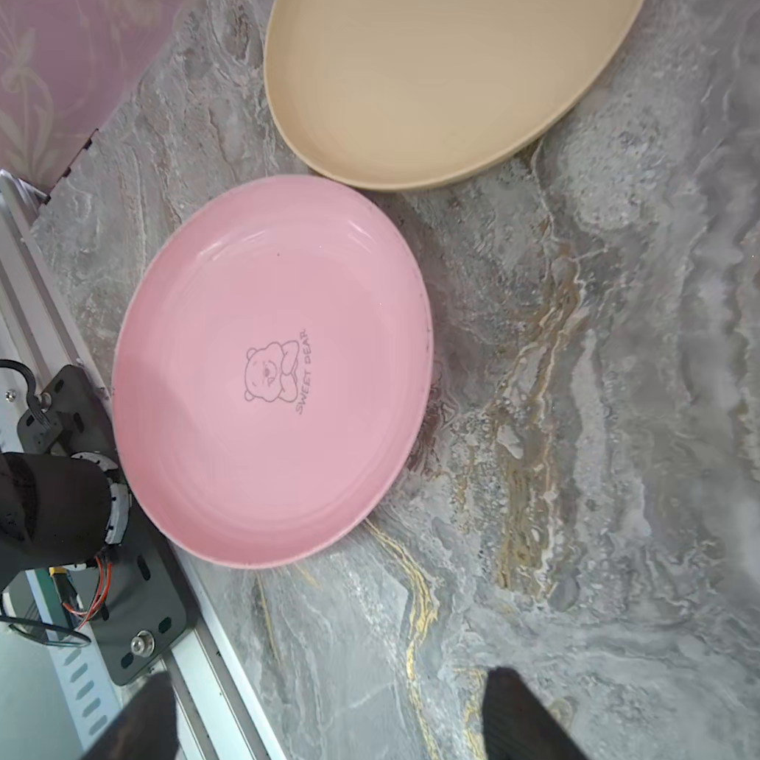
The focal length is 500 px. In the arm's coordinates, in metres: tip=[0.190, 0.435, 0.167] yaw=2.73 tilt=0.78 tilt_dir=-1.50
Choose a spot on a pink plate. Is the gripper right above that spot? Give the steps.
Pink plate: at (272, 366)
Spot straight below the gripper: (463, 602)
Gap right in the picture ≈ -0.104 m
Gap up in the picture ≈ 0.118 m
Picture right, in the arm's axes = (cos(yaw), sin(yaw)) = (cos(2.73), sin(2.73)) = (-0.916, 0.400)
Picture up, in the arm's axes = (-sin(yaw), cos(yaw)) = (-0.400, -0.916)
Move = gap right × picture right + gap up × picture up = -0.104 × (-0.916, 0.400) + 0.118 × (-0.400, -0.916) = (0.048, -0.150) m
New position = tip + move = (0.190, 0.435) + (0.048, -0.150) = (0.238, 0.285) m
Distance to move = √(0.048² + (-0.150)²) = 0.157 m
Lined up (within 0.02 m)? 0.157 ≥ 0.02, so no
